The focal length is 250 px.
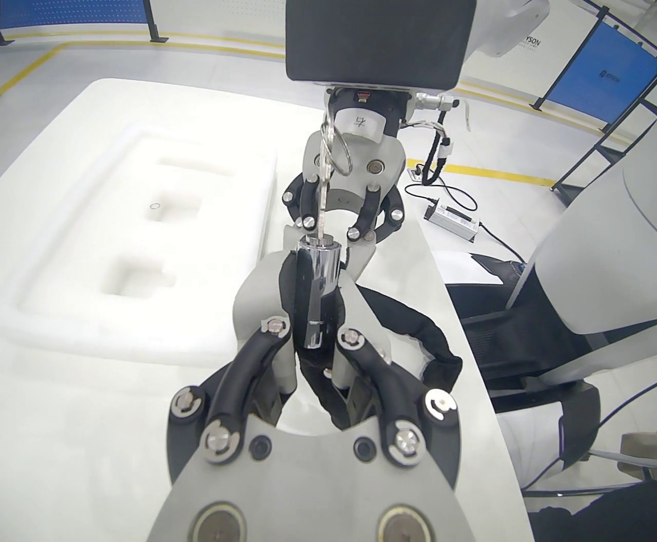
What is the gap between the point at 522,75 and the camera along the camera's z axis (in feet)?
8.636

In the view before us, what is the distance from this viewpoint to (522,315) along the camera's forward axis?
0.592 meters

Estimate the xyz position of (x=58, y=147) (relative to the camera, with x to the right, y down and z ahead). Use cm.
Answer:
(-36.9, -18.6, 32.1)

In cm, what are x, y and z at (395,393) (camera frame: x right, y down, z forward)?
(2.3, 3.4, 6.9)

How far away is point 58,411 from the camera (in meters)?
0.174

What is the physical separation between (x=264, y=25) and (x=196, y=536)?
130.08 inches

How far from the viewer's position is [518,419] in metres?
0.465

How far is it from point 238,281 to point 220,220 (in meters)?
0.083

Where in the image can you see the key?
(324, 196)

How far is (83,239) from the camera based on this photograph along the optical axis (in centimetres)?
22.2

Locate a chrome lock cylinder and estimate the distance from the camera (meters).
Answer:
(316, 293), 0.106 meters

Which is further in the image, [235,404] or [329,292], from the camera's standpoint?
[329,292]

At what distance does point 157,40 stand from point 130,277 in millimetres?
3112

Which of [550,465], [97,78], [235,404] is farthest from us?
[97,78]

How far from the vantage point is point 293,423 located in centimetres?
20.7

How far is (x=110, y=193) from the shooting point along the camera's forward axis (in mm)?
257

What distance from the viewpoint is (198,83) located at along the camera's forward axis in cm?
171.1

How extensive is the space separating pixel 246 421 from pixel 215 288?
0.575 feet
